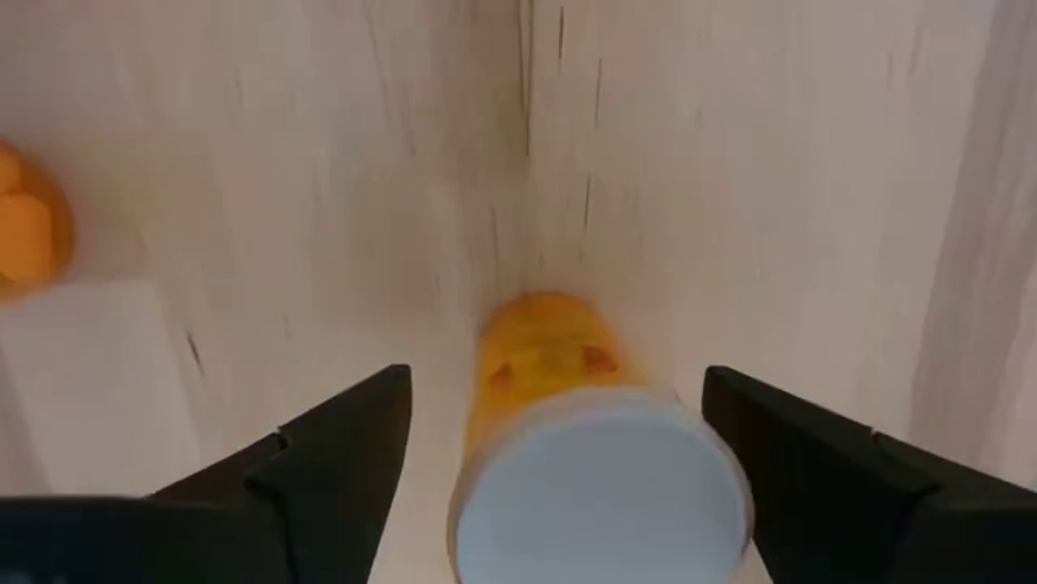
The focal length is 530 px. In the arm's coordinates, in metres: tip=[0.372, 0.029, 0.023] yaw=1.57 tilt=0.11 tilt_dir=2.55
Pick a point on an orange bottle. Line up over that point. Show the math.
Orange bottle: pixel (592, 485)
Going straight down, the gripper lands at: (565, 386)
Error right in the picture ≈ 0.000 m
Error up in the picture ≈ -0.002 m
Picture right, in the arm's axes = (cos(yaw), sin(yaw)) = (cos(1.57), sin(1.57)) = (0.001, 1.000)
Picture up, in the arm's axes = (-sin(yaw), cos(yaw)) = (-1.000, 0.001)
Move = error right × picture right + error up × picture up = 0.000 × (0.001, 1.000) + (-0.002) × (-1.000, 0.001) = (0.002, 0.000) m
Goal = tip + move = (0.372, 0.029) + (0.002, 0.000) = (0.374, 0.029) m
Distance to move = √(0.002² + 0.000²) = 0.002 m
Lined up to begin with (within 0.02 m)? 0.002 < 0.02, so yes
